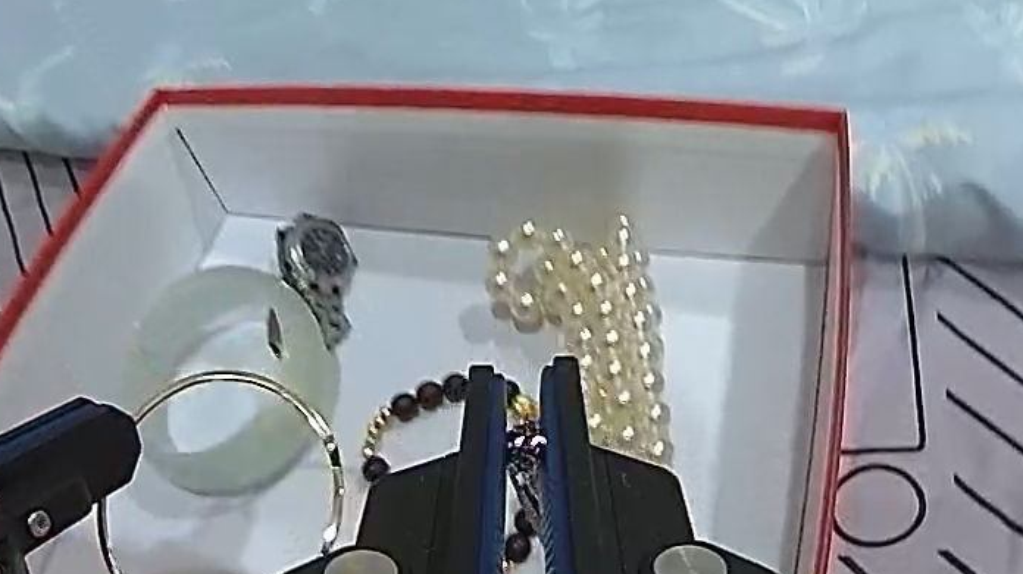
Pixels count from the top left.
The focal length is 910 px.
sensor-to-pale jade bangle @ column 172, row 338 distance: 28 centimeters
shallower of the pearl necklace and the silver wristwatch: the pearl necklace
